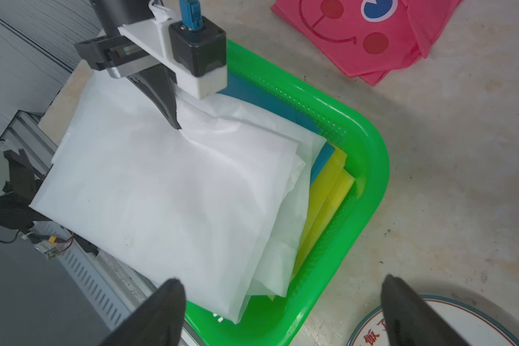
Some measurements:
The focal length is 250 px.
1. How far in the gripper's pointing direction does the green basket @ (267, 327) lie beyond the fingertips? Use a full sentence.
The green basket lies ahead of the gripper tips, along the gripper axis, by 8.1 cm.
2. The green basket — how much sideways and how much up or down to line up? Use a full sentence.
The planar move that aligns the end effector with the green basket is 1.8 cm left and 18.1 cm down.
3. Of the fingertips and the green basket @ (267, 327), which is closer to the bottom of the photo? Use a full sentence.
The green basket @ (267, 327) is nearer the bottom of the photo than the fingertips.
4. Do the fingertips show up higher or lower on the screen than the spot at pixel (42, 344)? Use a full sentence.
In the image, the fingertips appear higher than the spot at pixel (42, 344).
